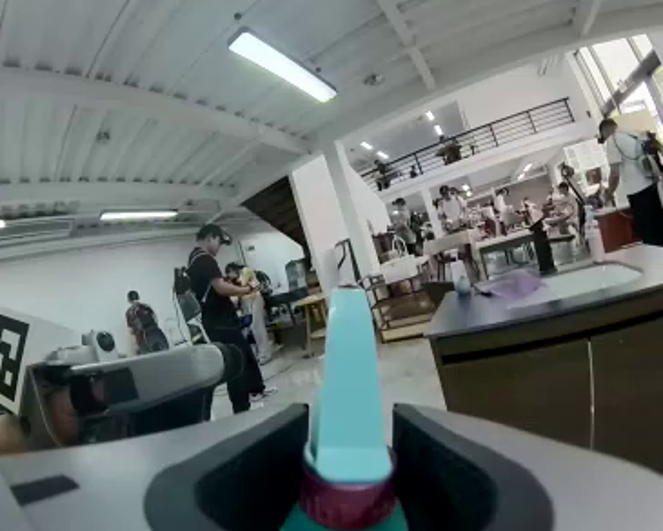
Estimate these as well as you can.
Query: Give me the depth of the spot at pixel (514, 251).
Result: It's about 2.8 meters away.
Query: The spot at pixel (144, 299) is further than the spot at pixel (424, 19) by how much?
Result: Around 2.5 meters deeper.
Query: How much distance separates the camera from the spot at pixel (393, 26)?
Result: The depth is 1.8 meters.
